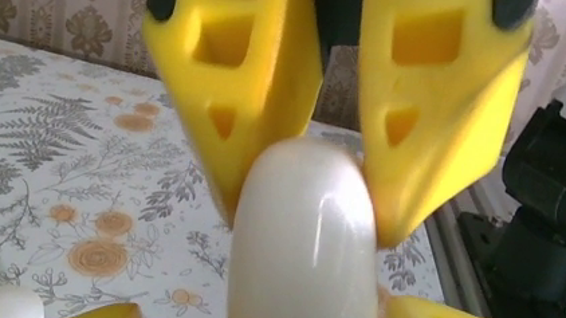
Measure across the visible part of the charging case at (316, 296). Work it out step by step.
Physical size ≈ 2.1 cm
Opposite edges: (227, 296), (377, 296)
Apparent size = 377 − 227 = 150 px
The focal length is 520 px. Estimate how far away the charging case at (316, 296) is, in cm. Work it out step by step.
Distance = focal length × physical size / apparent size = 520 × 2.1 / 150 = 7.3 cm
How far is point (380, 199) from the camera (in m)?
0.077
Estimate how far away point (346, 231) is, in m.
0.073
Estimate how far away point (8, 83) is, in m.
0.572
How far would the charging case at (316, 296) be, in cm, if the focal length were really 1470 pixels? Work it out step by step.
Distance = focal length × physical size / apparent size = 1470 × 2.1 / 150 = 20.6 cm
